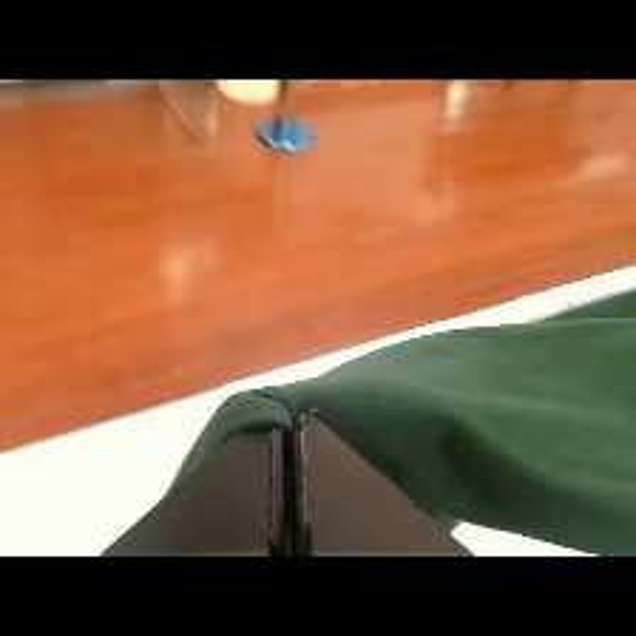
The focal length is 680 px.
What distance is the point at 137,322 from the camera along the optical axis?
97.1 centimetres

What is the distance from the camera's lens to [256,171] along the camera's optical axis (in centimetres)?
127.3

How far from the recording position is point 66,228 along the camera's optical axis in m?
1.097

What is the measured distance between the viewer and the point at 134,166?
4.081 ft

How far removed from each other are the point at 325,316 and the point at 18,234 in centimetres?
50.0

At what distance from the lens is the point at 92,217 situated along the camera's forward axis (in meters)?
1.124

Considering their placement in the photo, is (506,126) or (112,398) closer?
(112,398)

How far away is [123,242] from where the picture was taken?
1.089 metres

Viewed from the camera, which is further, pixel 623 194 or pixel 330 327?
pixel 623 194

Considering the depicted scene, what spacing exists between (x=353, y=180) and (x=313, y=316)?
0.384 metres

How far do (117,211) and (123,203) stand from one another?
0.025 metres

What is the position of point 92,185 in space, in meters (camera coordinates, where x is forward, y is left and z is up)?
(1.185, 0.355, 0.249)

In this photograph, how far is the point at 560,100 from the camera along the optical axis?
1.625 meters

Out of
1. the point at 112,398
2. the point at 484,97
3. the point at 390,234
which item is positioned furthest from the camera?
the point at 484,97

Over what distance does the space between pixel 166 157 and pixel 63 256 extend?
329 millimetres

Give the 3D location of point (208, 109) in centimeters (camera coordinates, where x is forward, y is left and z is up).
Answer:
(141.7, 18.2, 45.7)

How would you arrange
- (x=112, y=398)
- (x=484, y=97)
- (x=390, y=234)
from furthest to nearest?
(x=484, y=97) → (x=390, y=234) → (x=112, y=398)

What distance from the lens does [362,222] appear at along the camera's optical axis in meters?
1.194

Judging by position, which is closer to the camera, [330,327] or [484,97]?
[330,327]

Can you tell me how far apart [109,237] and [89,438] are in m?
0.395

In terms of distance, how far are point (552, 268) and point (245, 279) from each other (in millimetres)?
526

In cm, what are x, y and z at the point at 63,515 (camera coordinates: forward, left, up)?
(75.2, 25.6, -20.6)

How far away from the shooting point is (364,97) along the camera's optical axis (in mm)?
1525
